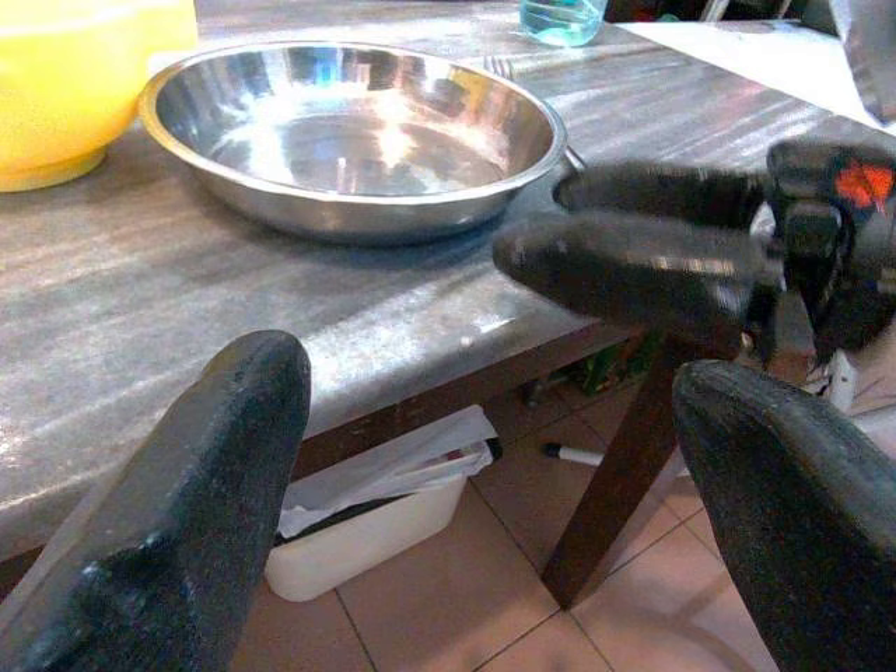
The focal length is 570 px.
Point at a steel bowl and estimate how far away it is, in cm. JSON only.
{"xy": [343, 143], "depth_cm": 26.1}
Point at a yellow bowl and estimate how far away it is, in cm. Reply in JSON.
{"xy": [73, 56], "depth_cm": 17.7}
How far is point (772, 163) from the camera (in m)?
0.151
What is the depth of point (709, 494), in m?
0.089
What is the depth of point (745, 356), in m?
0.147
